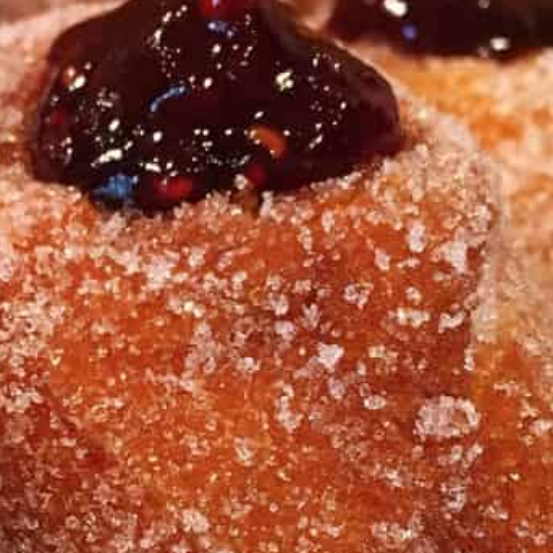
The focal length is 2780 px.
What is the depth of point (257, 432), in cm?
30.0
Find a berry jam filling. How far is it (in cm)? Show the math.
Pixel: (206, 97)
Edge pixels: (41, 101), (390, 91)
Span in pixels = sqrt((390 - 41)^2 + (101 - 91)^2) = 349 px
Actual span ≈ 3.9 cm
Depth = focal length * actual span / span in pixels = 2780 * 3.9 / 349 = 31.1 cm
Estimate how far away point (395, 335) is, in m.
0.303
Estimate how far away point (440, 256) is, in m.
0.305
